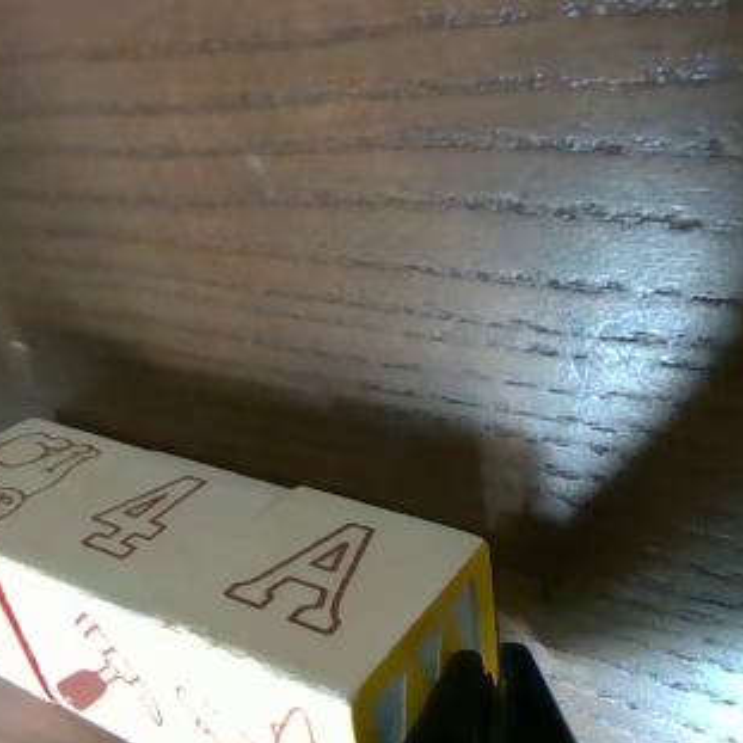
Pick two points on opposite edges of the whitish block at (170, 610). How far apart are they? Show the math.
Actual span ≈ 3.8 cm
Endpoints: (108, 728), (241, 476)
Span in pixels = sqrt((241 - 108)^2 + (728 - 476)^2) = 285 px
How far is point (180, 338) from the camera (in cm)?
10.7
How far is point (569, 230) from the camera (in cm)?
7.1
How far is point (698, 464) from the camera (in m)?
0.076
